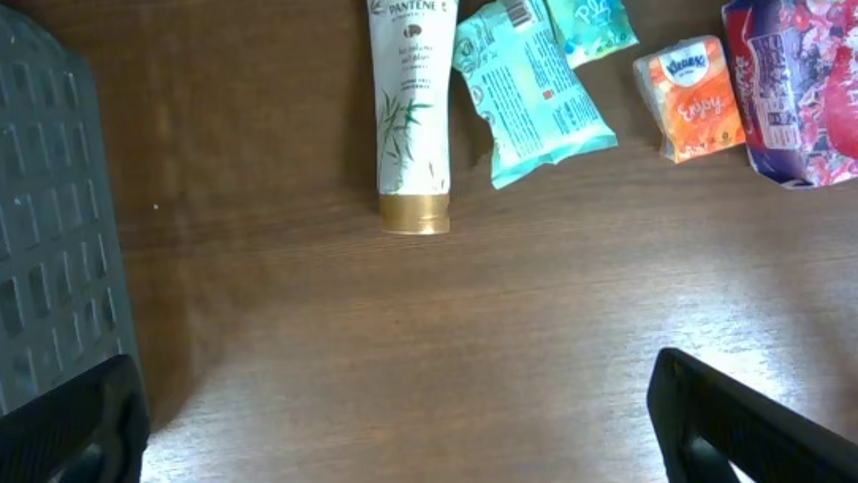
Operator: Within the frame, could more equal-width items be lined up side by side to the right of the orange pack than to its left?
Robot: no
Operator: Which sideways error, left or right from the camera's view, does the orange pack have when the gripper is the reference?
Robot: right
Operator: If the grey basket at (10, 293) were slid straight up to the top edge of the photo, would it still be in the left half?
Robot: yes
